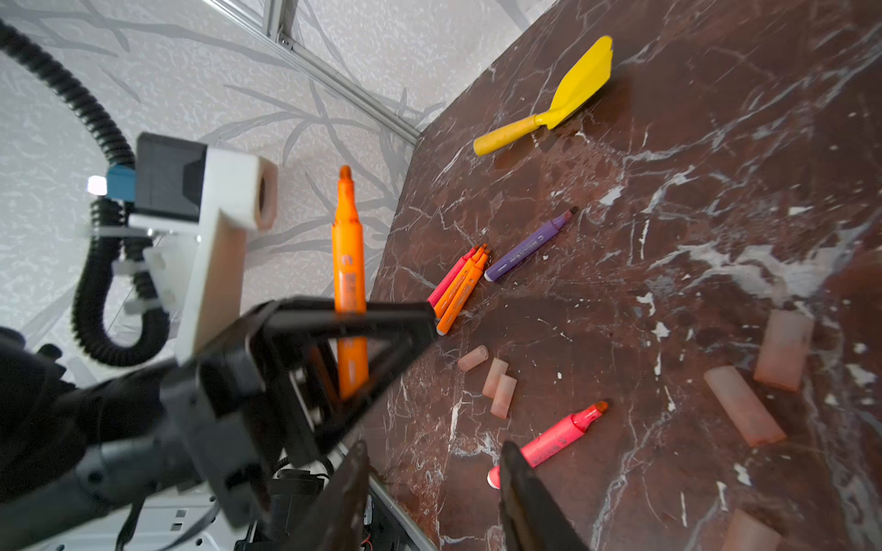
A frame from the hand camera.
Prompt: farther from the fingertips — the purple pen located at [529, 246] or the shovel?
Response: the shovel

Prompt: The purple pen located at [529, 246] stays where it is. Does the orange pen located at [347, 248] need to be moved left or right to reach it?
Response: right

Prompt: With respect to the camera, is the purple pen located at [529, 246] moved farther or closer when it's brought to the orange pen located at [347, 248]?
Response: closer

Prompt: Does the orange pen located at [347, 248] need to move down or up in the image so that it reaches the shovel?
Response: up

